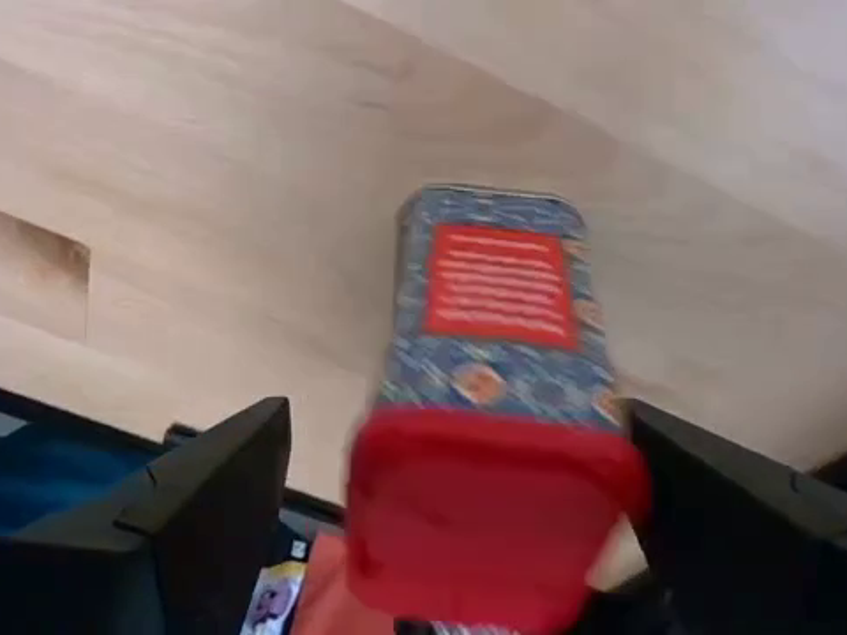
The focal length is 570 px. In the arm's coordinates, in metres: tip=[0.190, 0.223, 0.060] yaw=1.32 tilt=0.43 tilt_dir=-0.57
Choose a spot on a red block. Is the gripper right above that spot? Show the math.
Red block: at (496, 503)
Where the gripper would land: (450, 417)
Error right in the picture ≈ 0.008 m
Error up in the picture ≈ 0.004 m
Picture right, in the arm's axes = (cos(yaw), sin(yaw)) = (cos(1.32), sin(1.32)) = (0.248, 0.969)
Picture up, in the arm's axes = (-sin(yaw), cos(yaw)) = (-0.969, 0.248)
Move = error right × picture right + error up × picture up = 0.008 × (0.248, 0.969) + 0.004 × (-0.969, 0.248) = (-0.002, 0.009) m
Goal = tip + move = (0.190, 0.223) + (-0.002, 0.009) = (0.188, 0.232) m
Length of the move = √((-0.002)² + 0.009²) = 0.009 m
Lined up (within 0.02 m)? 0.009 < 0.02, so yes
